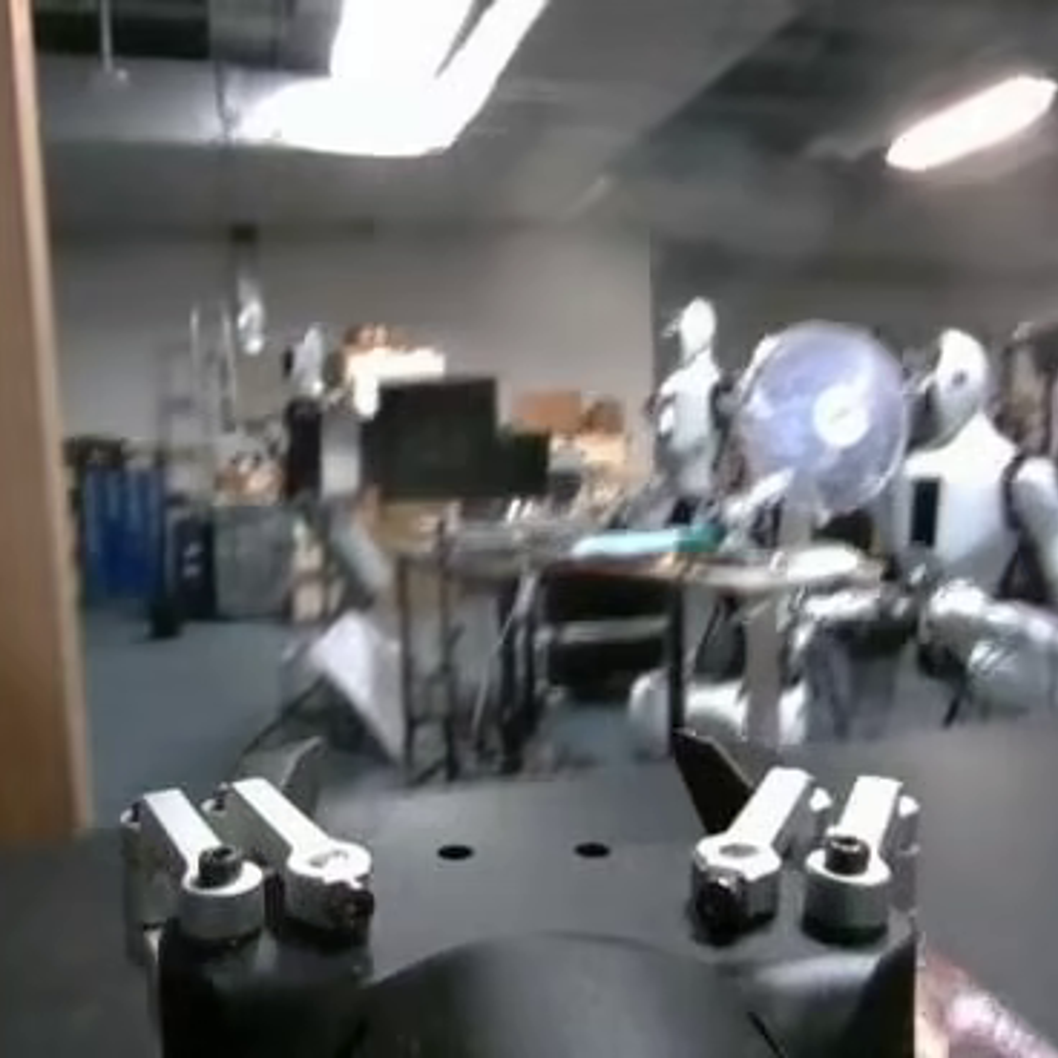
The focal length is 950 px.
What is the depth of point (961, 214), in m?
6.257
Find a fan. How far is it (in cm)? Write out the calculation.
Pixel: (820, 426)
Edge pixels: (822, 323), (822, 516)
Size in the image = 516 - 323 = 193 px
True size ≈ 37.0 cm
Depth = focal length * true size / size in the image = 950 * 37.0 / 193 = 182.1 cm
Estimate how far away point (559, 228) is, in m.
6.766
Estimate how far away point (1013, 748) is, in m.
0.730
